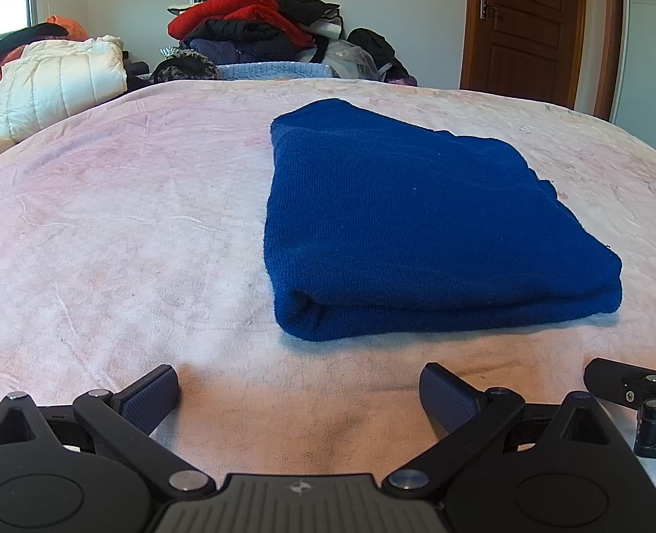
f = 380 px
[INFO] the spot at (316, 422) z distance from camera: 130 millimeters.
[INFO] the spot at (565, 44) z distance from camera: 1860 millimeters.
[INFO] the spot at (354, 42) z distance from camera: 1932 millimeters.
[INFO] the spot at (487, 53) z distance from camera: 2003 millimeters.
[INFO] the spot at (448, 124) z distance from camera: 472 millimeters.
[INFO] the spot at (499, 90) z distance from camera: 2134 millimeters.
